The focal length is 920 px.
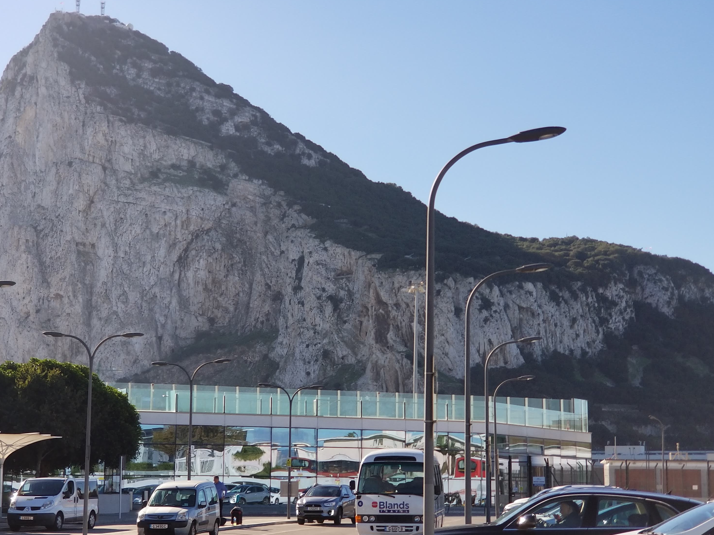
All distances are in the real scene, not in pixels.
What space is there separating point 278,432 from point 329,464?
11.5ft

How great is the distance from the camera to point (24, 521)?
29.4m

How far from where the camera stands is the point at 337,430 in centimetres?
5184

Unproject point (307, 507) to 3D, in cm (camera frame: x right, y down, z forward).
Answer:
(-195, 944, 3606)

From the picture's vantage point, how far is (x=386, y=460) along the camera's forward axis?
2199 centimetres

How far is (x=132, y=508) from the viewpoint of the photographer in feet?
155

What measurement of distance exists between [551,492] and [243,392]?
131ft

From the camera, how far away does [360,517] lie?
21.0m

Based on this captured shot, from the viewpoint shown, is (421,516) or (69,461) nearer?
(421,516)

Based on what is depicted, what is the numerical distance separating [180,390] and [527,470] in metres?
22.8

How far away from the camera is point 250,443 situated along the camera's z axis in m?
50.9

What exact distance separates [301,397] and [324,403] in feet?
5.15

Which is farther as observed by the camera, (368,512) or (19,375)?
(19,375)

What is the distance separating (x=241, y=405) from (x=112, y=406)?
7164 millimetres

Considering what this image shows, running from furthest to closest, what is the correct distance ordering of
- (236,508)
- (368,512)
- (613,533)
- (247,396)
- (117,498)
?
(247,396), (117,498), (236,508), (368,512), (613,533)

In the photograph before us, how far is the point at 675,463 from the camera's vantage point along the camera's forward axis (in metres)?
41.6

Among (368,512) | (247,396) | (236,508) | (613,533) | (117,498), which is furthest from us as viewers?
(247,396)

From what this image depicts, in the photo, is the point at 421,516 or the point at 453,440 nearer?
the point at 421,516

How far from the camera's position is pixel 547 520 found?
40.6 ft

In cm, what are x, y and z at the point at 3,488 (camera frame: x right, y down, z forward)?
(-1616, 1013, 4153)

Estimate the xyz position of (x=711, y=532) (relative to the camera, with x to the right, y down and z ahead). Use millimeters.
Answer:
(3699, 2770, 9730)

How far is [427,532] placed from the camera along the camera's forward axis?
37.8 feet

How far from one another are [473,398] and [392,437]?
207 inches
